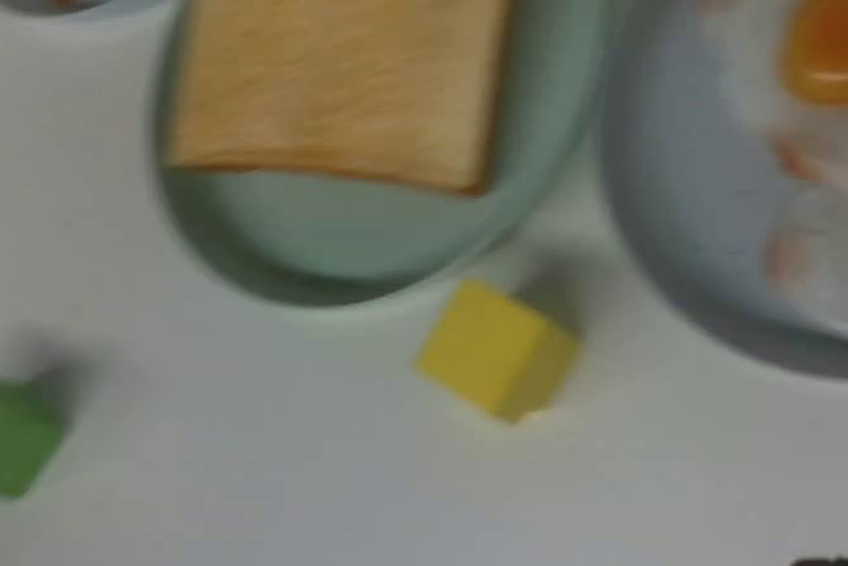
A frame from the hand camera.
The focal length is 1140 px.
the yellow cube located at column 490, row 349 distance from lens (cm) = 34.9
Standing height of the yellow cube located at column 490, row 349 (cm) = 3.6
